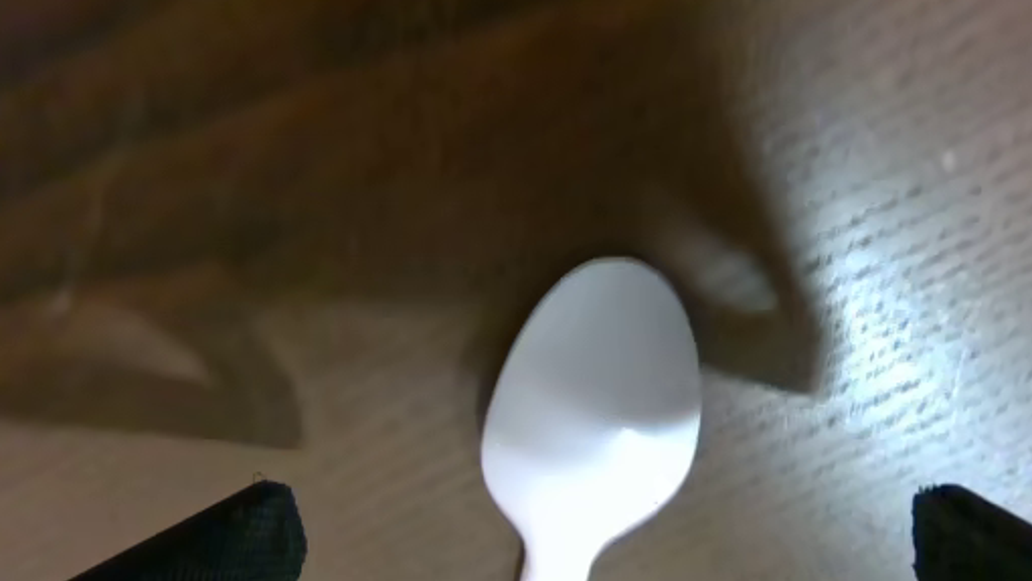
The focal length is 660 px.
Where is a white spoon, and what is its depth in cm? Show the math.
Pixel: (595, 405)
Endpoints: (482, 454), (693, 454)
Apparent size = 693 − 482 = 211 px
Physical size ≈ 3.5 cm
Distance = focal length × physical size ÷ apparent size = 660 × 3.5 ÷ 211 = 10.9 cm
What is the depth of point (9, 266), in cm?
9.1
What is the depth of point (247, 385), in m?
0.102
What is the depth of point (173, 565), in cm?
7.3
